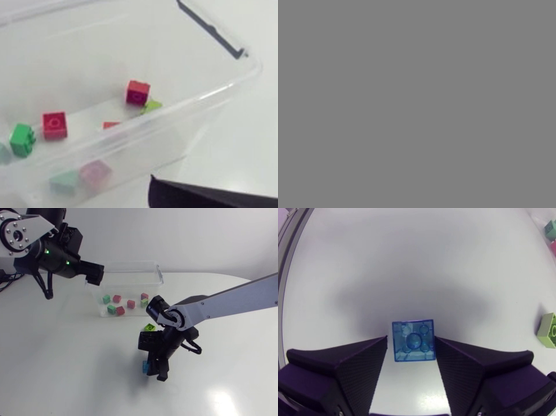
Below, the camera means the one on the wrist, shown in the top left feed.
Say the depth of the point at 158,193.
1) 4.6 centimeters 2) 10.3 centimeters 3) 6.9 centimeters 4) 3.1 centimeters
2
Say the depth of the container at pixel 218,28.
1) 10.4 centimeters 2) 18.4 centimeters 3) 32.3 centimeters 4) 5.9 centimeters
3
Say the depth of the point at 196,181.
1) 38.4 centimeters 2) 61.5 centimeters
1
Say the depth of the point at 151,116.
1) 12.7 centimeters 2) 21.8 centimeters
2
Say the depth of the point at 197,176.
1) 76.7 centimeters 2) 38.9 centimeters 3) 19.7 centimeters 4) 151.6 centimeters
2
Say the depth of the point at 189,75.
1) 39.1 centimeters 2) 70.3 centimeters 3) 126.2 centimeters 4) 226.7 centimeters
1
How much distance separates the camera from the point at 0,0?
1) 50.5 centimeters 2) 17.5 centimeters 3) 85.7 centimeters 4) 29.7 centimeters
1
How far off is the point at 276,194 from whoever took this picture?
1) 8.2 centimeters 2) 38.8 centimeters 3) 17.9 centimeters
2
